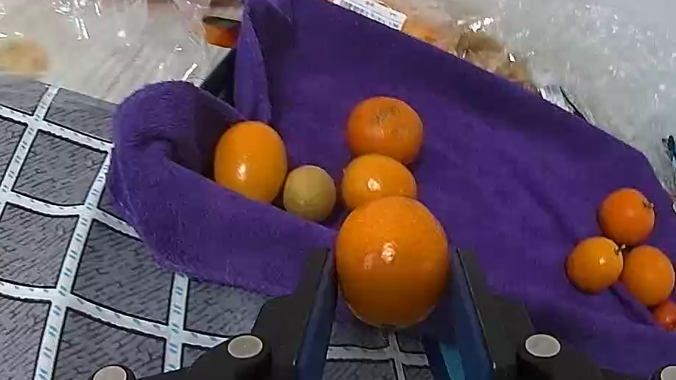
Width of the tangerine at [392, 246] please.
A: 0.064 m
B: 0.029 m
B: 0.029 m
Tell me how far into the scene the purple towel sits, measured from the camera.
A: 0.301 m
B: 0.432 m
A: 0.301 m
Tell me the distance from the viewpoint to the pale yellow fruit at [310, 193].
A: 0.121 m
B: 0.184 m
B: 0.184 m
